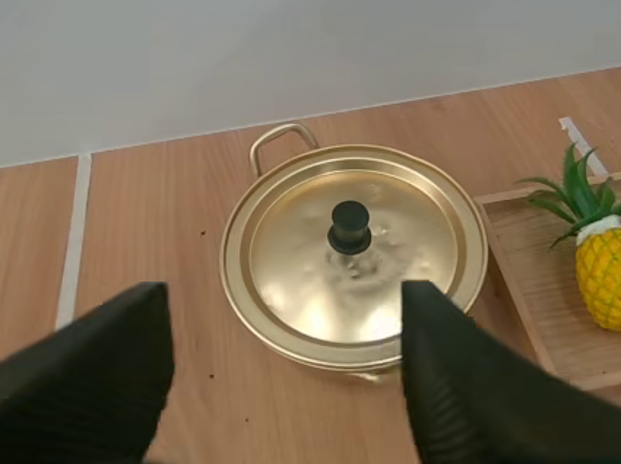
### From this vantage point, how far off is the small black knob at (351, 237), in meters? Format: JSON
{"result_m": 0.345}

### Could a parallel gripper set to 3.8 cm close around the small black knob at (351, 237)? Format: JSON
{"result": true}

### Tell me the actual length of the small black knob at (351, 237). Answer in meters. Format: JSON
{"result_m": 0.034}

